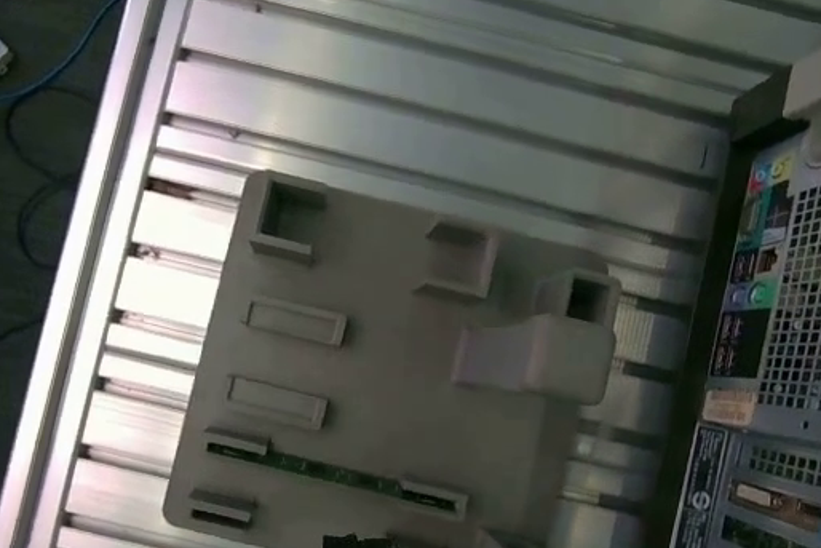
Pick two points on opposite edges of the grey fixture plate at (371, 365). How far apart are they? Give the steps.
Real size ≈ 22.0 cm
Edges: (205, 343), (576, 438)
Size in pixels = √((576 − 205)² + (438 − 343)²) = 383 px
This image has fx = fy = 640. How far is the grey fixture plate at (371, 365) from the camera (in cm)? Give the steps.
Distance = focal length × real size ÷ size in pixels = 640 × 22.0 ÷ 383 = 36.8 cm
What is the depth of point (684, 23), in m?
0.381
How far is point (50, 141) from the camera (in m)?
1.203
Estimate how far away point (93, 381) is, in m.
0.364
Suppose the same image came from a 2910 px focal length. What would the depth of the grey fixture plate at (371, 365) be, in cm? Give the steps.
Distance = focal length × real size ÷ size in pixels = 2910 × 22.0 ÷ 383 = 167.2 cm
